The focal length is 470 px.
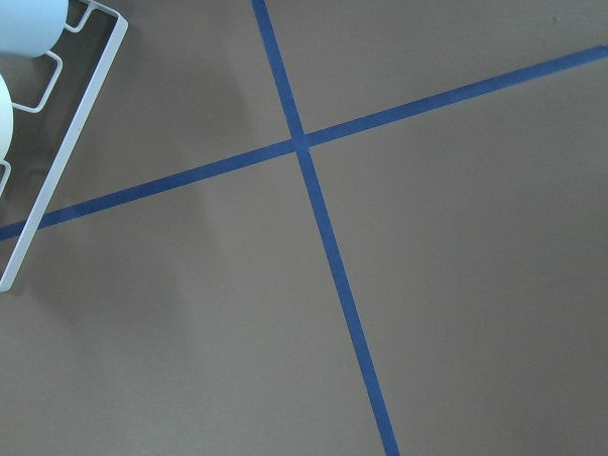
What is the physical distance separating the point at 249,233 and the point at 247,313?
2.37 inches

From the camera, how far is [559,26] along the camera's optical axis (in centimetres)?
34.3

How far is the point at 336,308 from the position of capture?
0.351m

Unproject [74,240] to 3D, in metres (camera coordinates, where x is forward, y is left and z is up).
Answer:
(0.361, 0.176, -0.010)

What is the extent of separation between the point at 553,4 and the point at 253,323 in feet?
1.069

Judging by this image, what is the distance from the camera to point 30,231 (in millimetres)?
359

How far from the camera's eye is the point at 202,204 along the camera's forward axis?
35.7cm

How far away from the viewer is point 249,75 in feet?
1.165

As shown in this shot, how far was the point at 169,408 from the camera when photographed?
14.06 inches

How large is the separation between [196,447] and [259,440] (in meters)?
0.049

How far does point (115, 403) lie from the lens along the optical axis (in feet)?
1.178

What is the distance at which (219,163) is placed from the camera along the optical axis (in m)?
0.356

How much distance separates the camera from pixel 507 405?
34.4cm

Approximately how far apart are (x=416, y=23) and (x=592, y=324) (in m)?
0.258

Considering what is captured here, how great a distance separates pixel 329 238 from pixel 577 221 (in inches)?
7.20

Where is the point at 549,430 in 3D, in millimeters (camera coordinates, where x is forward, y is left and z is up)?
(342, -181, -149)

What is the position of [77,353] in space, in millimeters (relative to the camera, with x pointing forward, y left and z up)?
(361, 173, -96)

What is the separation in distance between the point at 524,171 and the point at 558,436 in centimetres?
19.7
